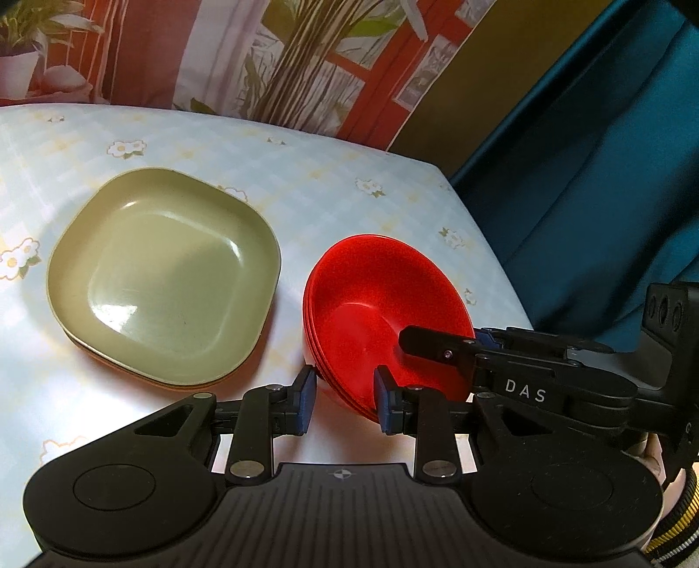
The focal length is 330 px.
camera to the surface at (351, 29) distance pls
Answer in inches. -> Around 14.0 inches.
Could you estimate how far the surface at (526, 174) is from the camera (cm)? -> 47.3 centimetres or so.
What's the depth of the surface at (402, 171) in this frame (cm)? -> I'd estimate 50.5 centimetres.
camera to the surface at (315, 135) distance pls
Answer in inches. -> Around 18.0 inches.
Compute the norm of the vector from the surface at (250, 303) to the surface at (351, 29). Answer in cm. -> Approximately 42.0 centimetres.
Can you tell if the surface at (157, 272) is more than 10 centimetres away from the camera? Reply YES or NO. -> YES
